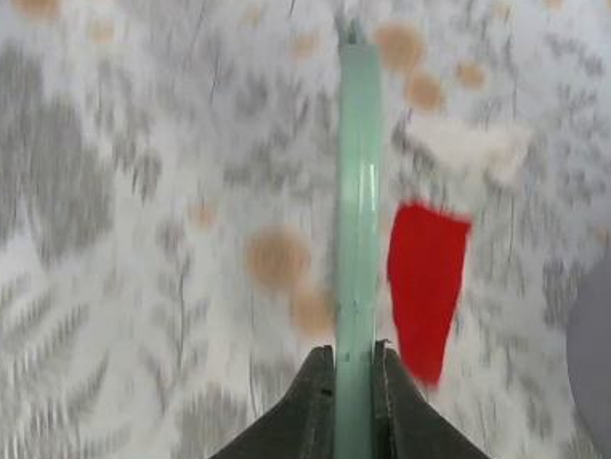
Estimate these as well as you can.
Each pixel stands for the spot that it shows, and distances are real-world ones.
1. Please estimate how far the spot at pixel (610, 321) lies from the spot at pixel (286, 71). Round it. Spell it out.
Ten inches
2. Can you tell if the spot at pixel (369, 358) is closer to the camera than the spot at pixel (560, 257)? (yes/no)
Yes
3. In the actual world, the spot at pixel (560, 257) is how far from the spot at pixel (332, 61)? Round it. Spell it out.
Eight inches
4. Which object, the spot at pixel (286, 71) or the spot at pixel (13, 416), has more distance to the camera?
The spot at pixel (286, 71)
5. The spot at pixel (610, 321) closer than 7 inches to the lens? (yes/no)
No
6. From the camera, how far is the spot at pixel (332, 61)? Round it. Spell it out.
Seventeen inches
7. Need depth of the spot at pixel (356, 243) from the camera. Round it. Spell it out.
Six inches
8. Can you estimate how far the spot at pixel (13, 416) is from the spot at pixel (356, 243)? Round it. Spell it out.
Eleven inches
